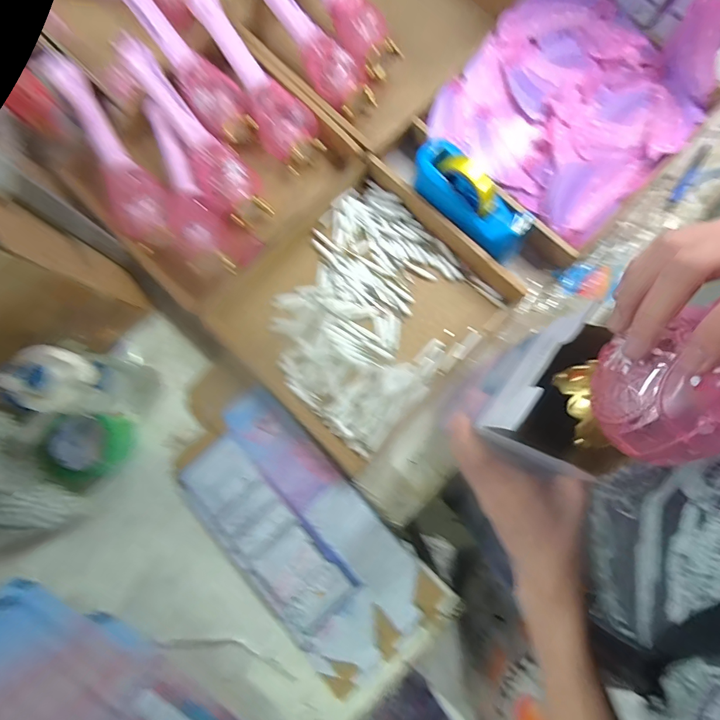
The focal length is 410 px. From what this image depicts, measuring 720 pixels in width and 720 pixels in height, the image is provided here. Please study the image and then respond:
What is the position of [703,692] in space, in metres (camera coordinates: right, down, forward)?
(0.162, 0.157, 0.193)

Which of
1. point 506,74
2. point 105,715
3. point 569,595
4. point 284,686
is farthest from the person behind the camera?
point 506,74

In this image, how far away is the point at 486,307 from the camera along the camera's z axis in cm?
67.0

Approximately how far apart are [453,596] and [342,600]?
0.166 metres

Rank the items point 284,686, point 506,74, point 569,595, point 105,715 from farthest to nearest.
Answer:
1. point 506,74
2. point 284,686
3. point 105,715
4. point 569,595

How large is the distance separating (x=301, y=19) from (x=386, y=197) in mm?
330

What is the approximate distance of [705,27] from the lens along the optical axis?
2.073 feet

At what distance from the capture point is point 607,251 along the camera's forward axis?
685 millimetres

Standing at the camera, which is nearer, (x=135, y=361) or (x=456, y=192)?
(x=456, y=192)

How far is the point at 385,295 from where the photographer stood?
679 mm

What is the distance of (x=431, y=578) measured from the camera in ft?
2.005

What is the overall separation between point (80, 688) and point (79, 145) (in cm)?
77.4

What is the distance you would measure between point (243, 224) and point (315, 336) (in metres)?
0.220

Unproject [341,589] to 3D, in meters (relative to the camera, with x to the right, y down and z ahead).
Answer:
(-0.027, 0.339, 0.604)

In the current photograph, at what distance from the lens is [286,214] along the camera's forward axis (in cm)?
69.5

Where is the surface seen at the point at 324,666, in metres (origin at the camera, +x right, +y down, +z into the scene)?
(-0.052, 0.445, 0.593)

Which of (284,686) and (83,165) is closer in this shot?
(284,686)

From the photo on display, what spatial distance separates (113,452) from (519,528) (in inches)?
24.03

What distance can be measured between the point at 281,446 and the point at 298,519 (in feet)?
0.371

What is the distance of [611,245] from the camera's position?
0.684 metres

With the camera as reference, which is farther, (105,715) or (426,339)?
(426,339)

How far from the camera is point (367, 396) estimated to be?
64.0cm

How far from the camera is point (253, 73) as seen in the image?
2.240ft
